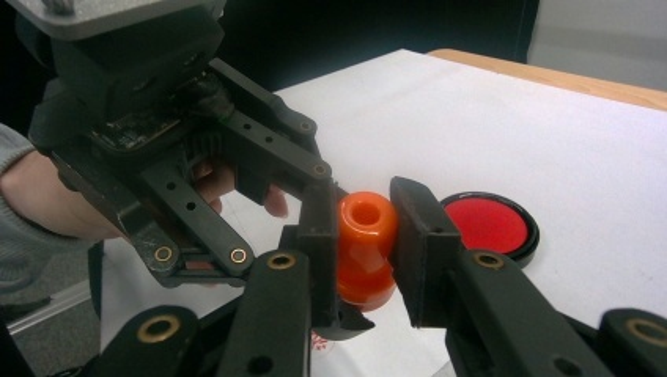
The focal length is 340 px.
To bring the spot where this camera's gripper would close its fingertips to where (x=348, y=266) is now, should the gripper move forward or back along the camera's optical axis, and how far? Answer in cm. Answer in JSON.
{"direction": "back", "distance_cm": 2.2}

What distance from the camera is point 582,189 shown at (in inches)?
10.11

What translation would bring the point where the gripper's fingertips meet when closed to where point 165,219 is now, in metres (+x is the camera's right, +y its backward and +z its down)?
(-0.064, -0.001, 0.004)

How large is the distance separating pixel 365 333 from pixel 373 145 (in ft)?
0.685

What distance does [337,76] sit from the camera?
53.5 centimetres

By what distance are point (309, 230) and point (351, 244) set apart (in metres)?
0.019

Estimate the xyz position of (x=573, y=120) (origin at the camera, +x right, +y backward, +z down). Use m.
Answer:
(0.240, -0.338, -0.068)

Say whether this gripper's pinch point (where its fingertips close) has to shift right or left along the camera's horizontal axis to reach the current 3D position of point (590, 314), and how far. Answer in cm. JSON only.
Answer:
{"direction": "right", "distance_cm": 12.8}

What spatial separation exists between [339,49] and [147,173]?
0.722m

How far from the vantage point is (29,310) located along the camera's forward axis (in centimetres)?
108.4

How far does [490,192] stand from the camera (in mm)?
270

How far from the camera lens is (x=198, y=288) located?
23.5 centimetres

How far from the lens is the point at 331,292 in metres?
0.070

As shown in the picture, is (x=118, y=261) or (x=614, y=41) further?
(x=614, y=41)

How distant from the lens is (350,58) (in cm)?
78.4

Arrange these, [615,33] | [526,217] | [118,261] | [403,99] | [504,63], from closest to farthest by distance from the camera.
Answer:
[526,217]
[118,261]
[403,99]
[504,63]
[615,33]

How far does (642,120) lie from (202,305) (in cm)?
41.5

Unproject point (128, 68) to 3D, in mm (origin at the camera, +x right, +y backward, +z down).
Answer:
(-52, -86, -31)

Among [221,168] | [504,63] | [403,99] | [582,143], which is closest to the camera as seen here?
[221,168]

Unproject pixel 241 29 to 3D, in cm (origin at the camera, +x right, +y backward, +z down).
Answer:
(-16.1, -60.2, -28.2)

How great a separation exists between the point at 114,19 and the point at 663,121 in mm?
425

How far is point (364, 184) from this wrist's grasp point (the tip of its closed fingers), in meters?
0.192

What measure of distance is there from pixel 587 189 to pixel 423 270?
25.5 centimetres

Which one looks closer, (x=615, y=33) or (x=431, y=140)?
(x=431, y=140)

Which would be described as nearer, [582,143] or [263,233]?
[263,233]

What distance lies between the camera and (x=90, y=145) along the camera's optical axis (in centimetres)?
11.1

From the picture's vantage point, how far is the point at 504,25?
1.140 m
